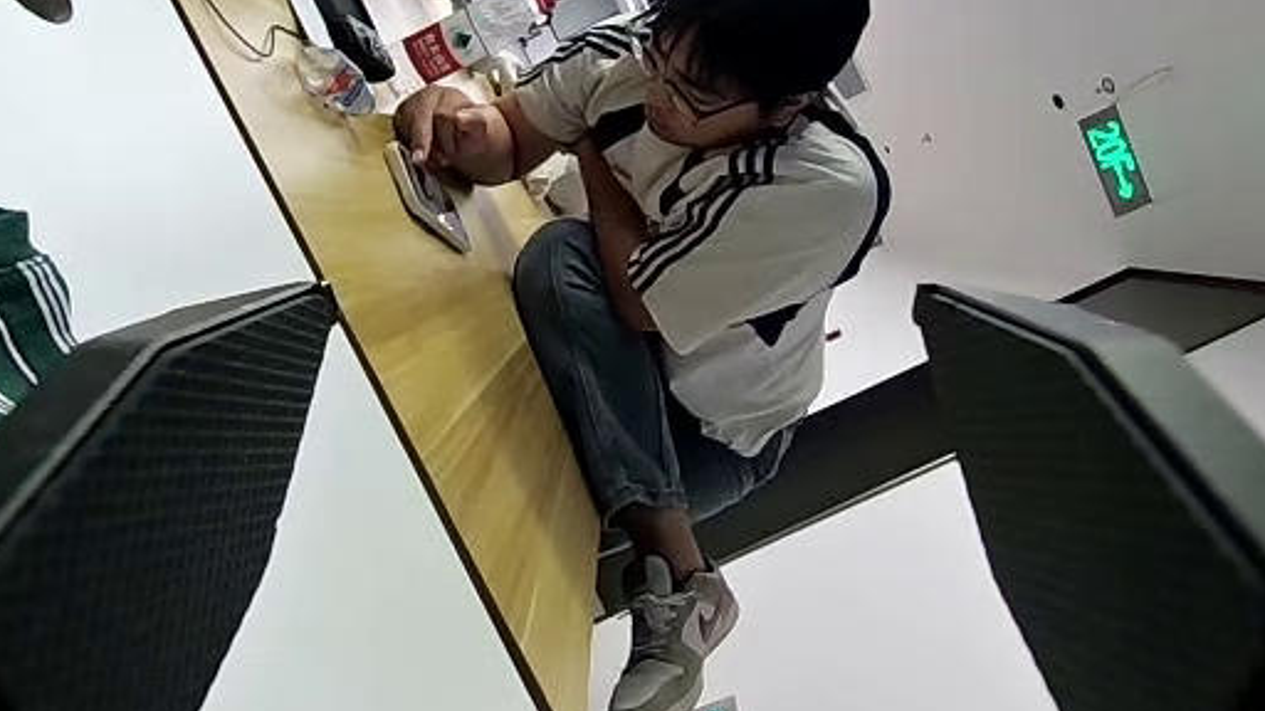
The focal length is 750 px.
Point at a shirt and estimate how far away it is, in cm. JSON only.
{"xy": [764, 223], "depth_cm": 80.1}
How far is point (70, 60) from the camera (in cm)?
33.1
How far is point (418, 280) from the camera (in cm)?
64.4
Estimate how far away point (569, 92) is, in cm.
98.9
